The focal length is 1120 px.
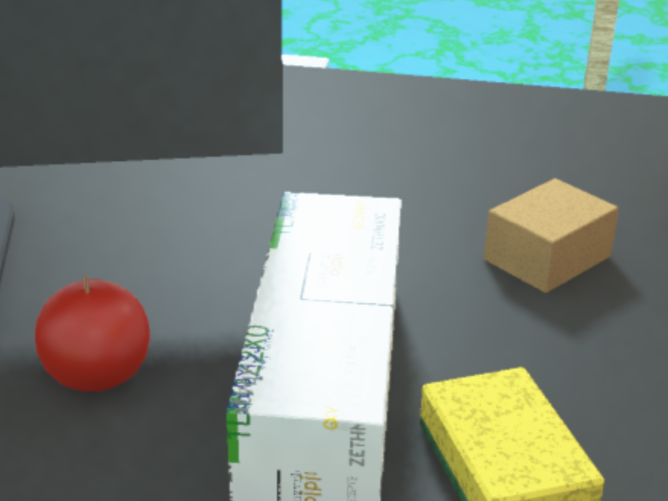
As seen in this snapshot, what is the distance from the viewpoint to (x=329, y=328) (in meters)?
0.55

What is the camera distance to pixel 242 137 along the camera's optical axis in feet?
2.20

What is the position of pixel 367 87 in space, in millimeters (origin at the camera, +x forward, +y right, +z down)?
(944, 28, -137)

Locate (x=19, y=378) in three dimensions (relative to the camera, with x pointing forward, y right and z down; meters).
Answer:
(0.611, -0.175, 0.071)

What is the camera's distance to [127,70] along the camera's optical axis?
638 mm

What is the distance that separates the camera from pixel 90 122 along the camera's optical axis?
65.2cm

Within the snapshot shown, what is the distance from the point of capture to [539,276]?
2.263 ft

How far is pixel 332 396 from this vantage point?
0.50m

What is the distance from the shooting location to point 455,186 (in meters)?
0.80

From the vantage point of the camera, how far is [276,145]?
2.218 ft

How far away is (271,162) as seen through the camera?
830 millimetres
